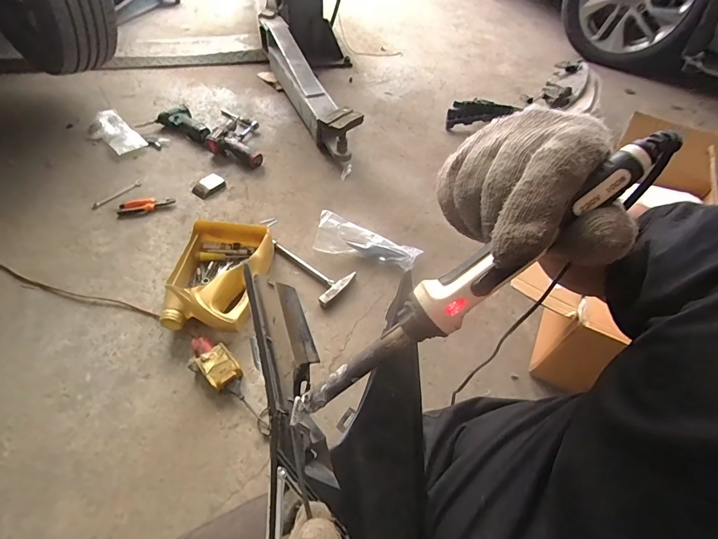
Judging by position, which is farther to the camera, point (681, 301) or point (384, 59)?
point (384, 59)

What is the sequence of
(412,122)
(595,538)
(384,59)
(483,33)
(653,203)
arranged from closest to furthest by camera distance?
(595,538), (653,203), (412,122), (384,59), (483,33)

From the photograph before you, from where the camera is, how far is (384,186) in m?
1.29

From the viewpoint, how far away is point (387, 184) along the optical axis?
129.4cm

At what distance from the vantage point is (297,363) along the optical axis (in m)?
0.26

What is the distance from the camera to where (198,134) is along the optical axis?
136.8cm

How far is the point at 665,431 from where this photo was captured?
209 mm

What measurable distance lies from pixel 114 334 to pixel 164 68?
1369 millimetres

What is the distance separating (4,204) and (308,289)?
983mm

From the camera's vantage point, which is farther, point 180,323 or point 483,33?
point 483,33

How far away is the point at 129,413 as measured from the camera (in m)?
0.77

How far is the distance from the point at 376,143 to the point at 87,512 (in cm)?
129.4

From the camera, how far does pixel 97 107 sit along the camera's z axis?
146.1cm

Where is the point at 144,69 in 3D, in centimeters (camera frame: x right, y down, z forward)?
(-95.0, -88.9, 167.8)

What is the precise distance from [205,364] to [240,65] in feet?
4.84

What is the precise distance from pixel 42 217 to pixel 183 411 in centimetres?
80.1

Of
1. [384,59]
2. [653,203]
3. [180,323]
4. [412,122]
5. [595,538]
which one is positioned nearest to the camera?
[595,538]

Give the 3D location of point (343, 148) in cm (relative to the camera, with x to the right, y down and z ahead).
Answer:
(-5.1, -39.6, 124.1)

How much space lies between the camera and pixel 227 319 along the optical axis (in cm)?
83.6

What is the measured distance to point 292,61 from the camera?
57.93 inches

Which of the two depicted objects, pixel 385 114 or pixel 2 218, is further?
pixel 385 114

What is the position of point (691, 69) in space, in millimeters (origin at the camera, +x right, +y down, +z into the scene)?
(1635, -986, 1863)

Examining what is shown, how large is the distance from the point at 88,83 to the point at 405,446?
194.0 centimetres
